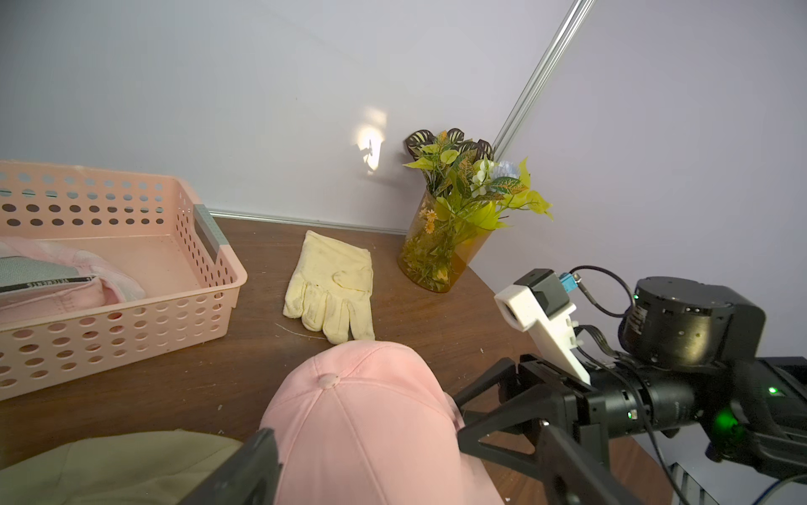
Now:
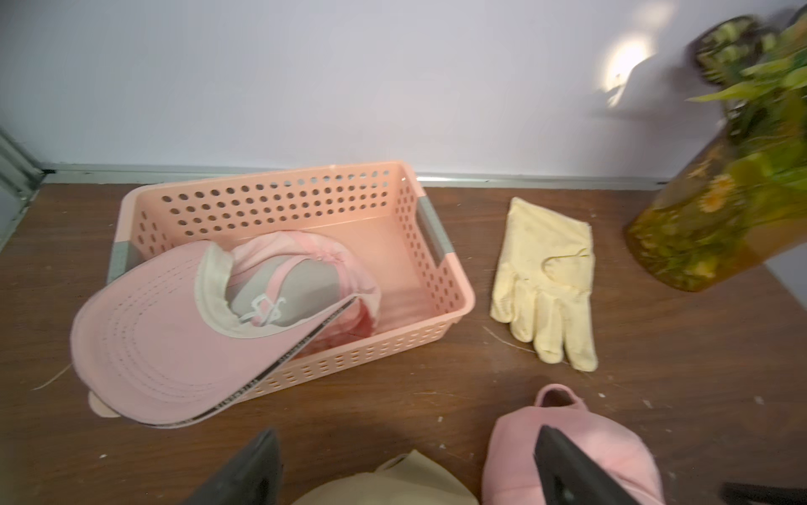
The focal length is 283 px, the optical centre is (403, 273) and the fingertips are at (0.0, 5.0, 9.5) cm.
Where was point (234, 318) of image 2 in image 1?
out of view
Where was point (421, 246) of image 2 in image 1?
[201, 251]
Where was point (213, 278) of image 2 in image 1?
out of view
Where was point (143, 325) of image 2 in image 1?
out of view
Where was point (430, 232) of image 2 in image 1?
[206, 232]
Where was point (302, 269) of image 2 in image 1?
[14, 263]
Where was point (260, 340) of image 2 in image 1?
out of view
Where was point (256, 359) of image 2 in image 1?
out of view
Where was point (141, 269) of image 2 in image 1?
out of view
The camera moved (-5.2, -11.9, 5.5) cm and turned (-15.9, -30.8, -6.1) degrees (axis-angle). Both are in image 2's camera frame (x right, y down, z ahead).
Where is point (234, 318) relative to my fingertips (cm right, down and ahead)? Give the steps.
Same point in image 1: out of view, so can't triangulate
Estimated depth ~ 25.6 cm
Right of the camera ~ -15.3 cm
Down from the camera ~ 3.7 cm
Offset = (right, down, depth) - fingertips = (-15.3, 3.7, 25.6) - (0.0, 5.0, 9.5) = (-15.3, -1.3, 16.1) cm
Would closing now pinch that exact spot? no
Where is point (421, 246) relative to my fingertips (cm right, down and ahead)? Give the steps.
Same point in image 1: (201, 251)
Lens distortion: small
Without the rotation = (201, 251) rotated by (15.9, 30.8, 6.1) degrees = (381, 167)
Shift in y = 167 - 246 = -79 px
Pixels from centre = 167 - 273 = -106 px
Depth = (focal length * move down - pixels from centre * move ahead) / shift = (283 * (-11.9) - (-106) * 5.5) / (-79) = (-3367.7 - (-583)) / (-79) = -2784.7 / (-79) = 35.2 cm
Right of the camera ~ 2.2 cm
Down from the camera ~ -3.2 cm
Offset = (right, down, depth) - fingertips = (2.2, -3.2, 35.2) - (0.0, 5.0, 9.5) = (2.2, -8.2, 25.7) cm
Would closing now pinch that exact spot? no
